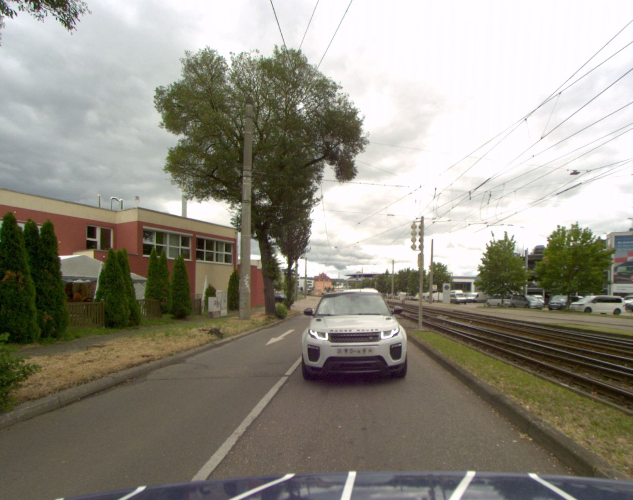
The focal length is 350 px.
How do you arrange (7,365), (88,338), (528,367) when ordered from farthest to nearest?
(88,338) > (528,367) > (7,365)

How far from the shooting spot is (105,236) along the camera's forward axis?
1074 inches

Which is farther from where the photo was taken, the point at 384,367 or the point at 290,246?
the point at 290,246

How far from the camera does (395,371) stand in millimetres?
5512

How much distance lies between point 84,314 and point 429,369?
1171 cm

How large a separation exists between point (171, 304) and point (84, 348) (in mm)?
6997

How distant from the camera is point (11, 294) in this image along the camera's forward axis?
32.9 ft

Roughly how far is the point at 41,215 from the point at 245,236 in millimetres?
13564

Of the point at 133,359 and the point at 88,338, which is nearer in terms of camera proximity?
the point at 133,359

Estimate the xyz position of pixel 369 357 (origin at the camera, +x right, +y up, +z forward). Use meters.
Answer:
(0.86, -1.71, 5.35)

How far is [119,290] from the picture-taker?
557 inches

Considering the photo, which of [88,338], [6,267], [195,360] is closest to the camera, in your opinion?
[195,360]

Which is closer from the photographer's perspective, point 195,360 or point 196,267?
point 195,360

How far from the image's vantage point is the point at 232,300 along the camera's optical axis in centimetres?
2673

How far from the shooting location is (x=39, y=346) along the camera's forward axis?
1046 centimetres

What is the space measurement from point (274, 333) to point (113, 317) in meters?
6.01

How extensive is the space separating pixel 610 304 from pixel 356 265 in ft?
118

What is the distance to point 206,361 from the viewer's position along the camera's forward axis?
30.1 ft

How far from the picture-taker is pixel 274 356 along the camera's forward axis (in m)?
9.65

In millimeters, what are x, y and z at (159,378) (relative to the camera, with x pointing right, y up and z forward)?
(-3254, -2720, 7473)

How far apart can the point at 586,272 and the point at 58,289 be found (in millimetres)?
35764

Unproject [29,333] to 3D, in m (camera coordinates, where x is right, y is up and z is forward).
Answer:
(-7.70, -2.34, 10.22)

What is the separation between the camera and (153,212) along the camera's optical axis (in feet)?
84.8
